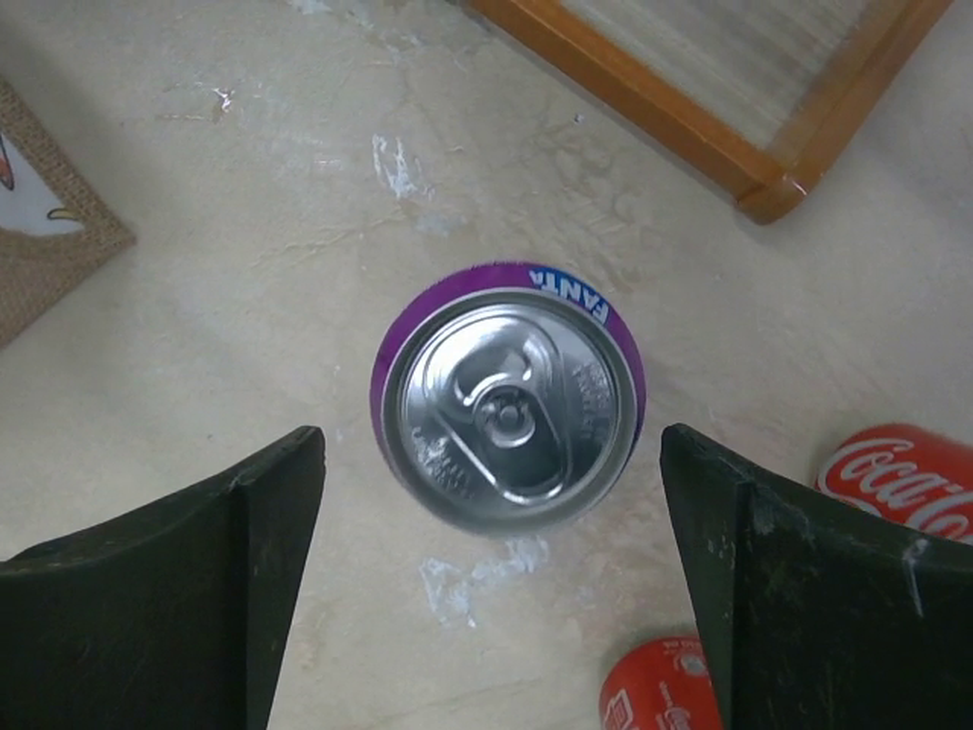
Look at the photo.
In this wrist-cam shot, is the canvas bag near (58, 231) on the left or the right side of the fingers? Return JSON. Answer: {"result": "left"}
What's the straight-line gap from fingertip to the purple can near (508, 376), in m? Return JSON. Answer: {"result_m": 0.030}
Find the distance between the canvas bag near (58, 231) and the camera. (in m) Return JSON. Answer: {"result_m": 0.211}
